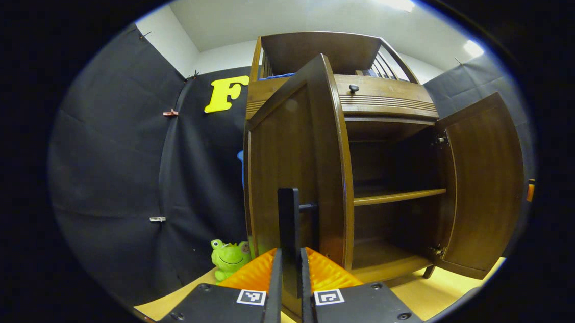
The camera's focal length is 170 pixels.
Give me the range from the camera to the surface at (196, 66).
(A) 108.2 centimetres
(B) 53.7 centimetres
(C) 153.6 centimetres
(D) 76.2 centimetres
A
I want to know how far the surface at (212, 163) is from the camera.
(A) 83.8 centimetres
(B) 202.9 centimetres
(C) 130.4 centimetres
A
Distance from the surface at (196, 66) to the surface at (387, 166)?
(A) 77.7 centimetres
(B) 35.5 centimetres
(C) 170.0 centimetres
C
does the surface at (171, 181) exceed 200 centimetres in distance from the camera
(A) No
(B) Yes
A
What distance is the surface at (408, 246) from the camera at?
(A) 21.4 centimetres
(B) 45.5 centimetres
B
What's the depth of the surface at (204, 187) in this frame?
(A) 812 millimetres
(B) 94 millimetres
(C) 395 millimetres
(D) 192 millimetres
A
